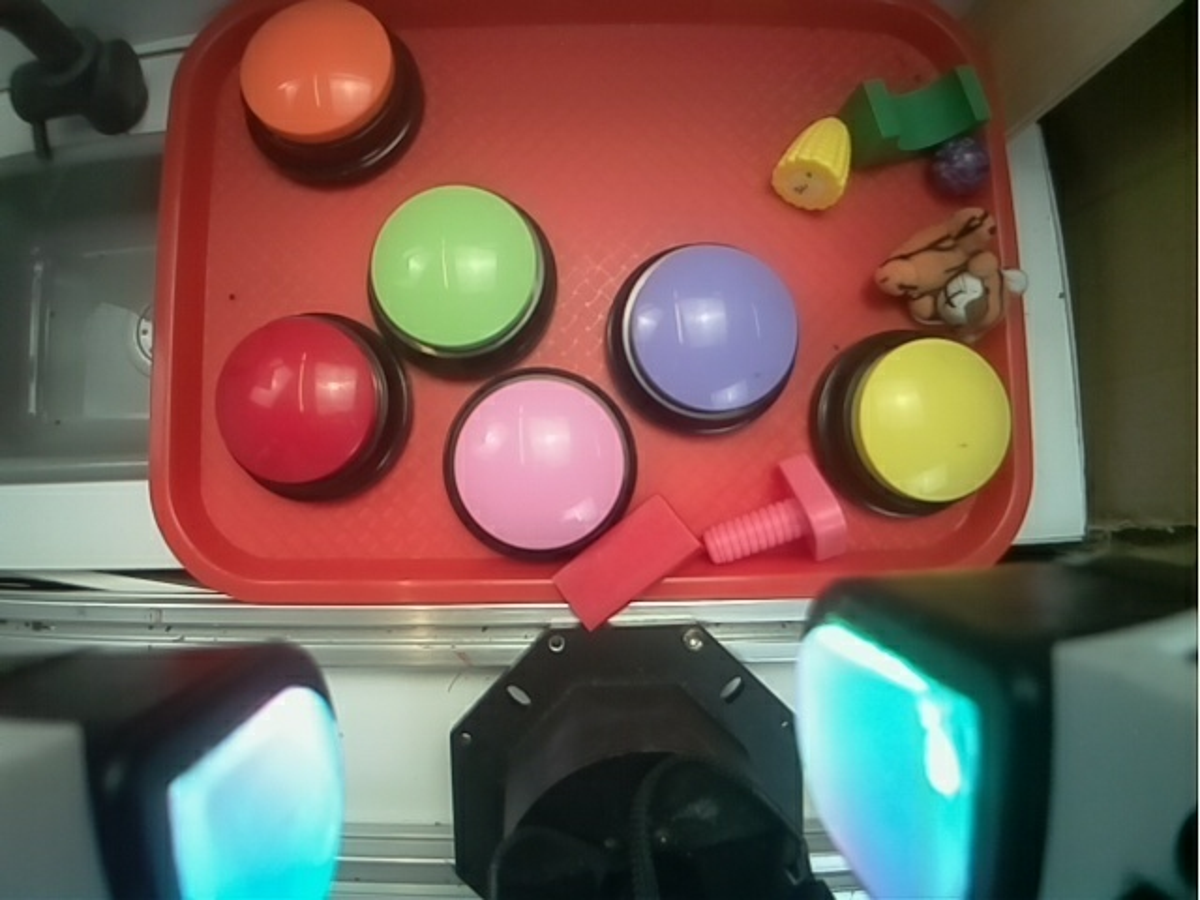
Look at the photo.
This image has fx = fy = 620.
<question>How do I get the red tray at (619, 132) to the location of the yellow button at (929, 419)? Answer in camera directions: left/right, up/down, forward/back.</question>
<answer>126 millimetres right, 142 millimetres down, 42 millimetres back.</answer>
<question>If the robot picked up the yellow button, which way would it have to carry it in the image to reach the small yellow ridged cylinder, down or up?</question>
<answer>Up.</answer>
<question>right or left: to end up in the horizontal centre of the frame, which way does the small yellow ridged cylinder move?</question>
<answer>Left.</answer>
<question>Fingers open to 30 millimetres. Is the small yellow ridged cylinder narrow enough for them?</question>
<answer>No.</answer>
